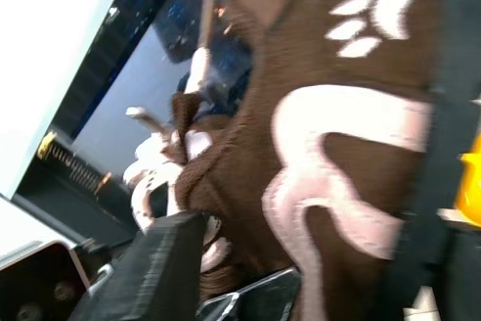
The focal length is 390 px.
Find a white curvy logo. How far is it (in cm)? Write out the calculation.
Position in the image: (382, 1)
Edges: (325, 36), (411, 1)
Apparent size = √((411 − 325)² + (36 − 1)²) = 93 px
Physical size ≈ 2.2 cm
Distance from the camera = focal length × physical size ÷ apparent size = 390 × 2.2 ÷ 93 = 9.2 cm
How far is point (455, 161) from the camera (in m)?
0.087
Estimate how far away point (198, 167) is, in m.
0.114
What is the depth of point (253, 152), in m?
0.107
